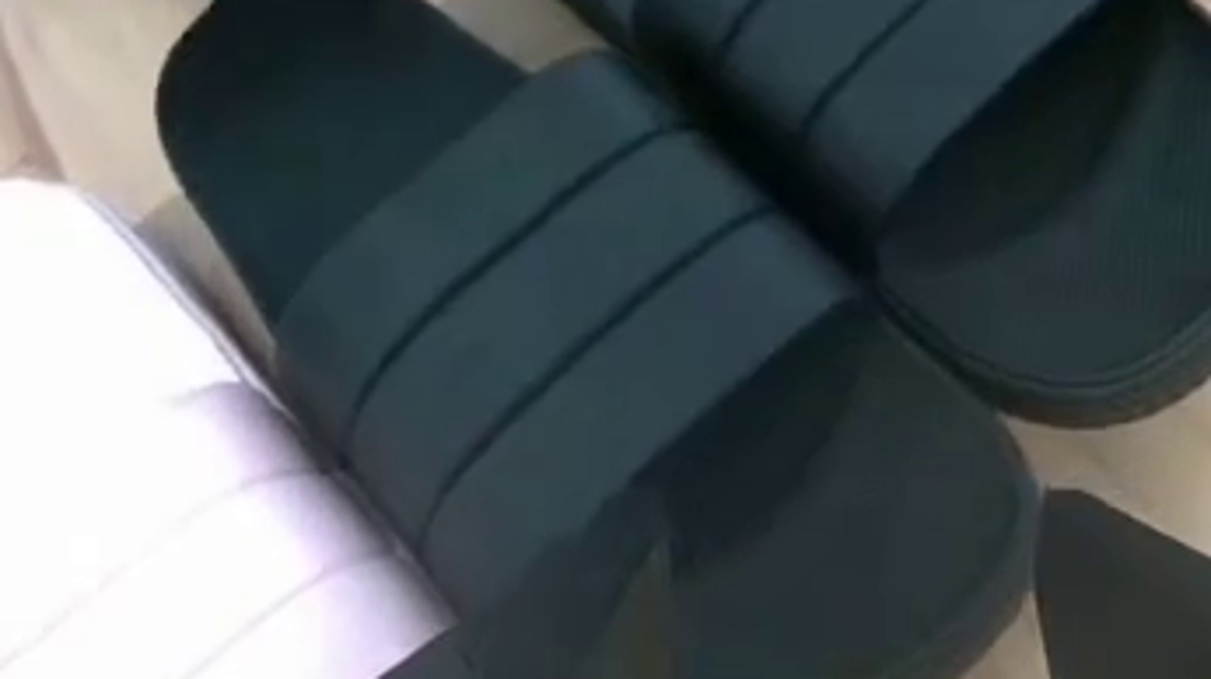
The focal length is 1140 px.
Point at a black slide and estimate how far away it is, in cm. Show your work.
Location: (572, 330)
Opposite edges: (401, 535), (741, 177)
Size in the image = sqrt((741 - 401)**2 + (535 - 177)**2) = 494 px
Actual size ~ 8.9 cm
Distance from the camera = focal length * actual size / size in the image = 1140 * 8.9 / 494 = 20.5 cm
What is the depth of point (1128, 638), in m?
0.086
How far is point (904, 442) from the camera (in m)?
0.214
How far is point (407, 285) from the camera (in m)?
0.205
